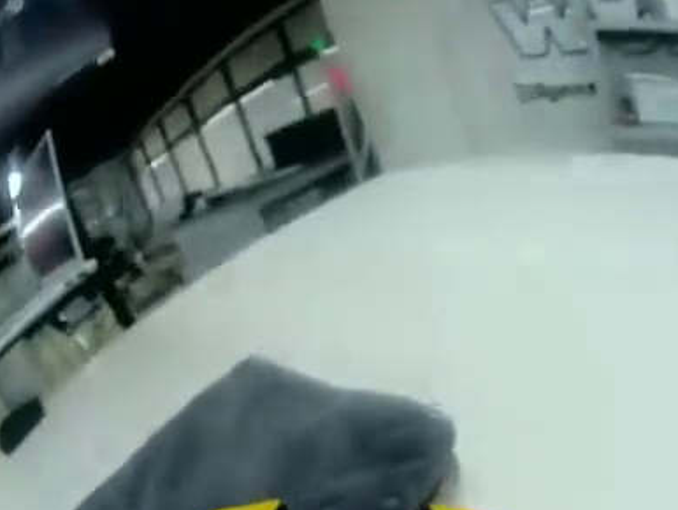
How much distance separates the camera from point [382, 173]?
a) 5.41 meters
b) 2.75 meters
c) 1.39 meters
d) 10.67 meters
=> b) 2.75 meters
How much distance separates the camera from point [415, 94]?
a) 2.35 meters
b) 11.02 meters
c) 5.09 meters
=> a) 2.35 meters
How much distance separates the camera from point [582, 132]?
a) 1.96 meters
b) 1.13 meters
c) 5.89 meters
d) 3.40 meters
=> a) 1.96 meters
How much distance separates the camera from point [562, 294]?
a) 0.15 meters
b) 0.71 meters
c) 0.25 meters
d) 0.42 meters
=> c) 0.25 meters
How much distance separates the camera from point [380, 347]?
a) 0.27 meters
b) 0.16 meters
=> a) 0.27 meters
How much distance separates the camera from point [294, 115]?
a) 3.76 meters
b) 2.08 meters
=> a) 3.76 meters
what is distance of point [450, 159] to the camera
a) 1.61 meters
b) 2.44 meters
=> b) 2.44 meters
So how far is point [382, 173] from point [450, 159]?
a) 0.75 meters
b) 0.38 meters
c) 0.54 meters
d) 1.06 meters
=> c) 0.54 meters
